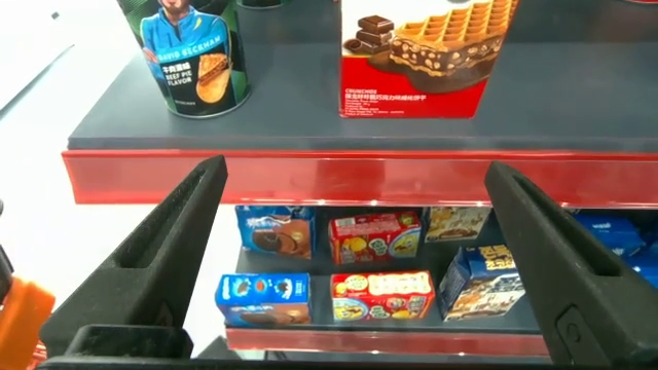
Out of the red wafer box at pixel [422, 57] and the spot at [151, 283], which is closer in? That's the spot at [151, 283].
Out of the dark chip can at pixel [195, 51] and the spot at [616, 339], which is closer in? That's the spot at [616, 339].
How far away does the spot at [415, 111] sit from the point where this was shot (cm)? About 23.7cm.
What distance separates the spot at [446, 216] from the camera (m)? Around 0.576m.
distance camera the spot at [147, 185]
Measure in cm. The depth is 24.1cm.
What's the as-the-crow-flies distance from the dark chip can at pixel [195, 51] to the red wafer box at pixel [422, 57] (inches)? roughly 5.7in
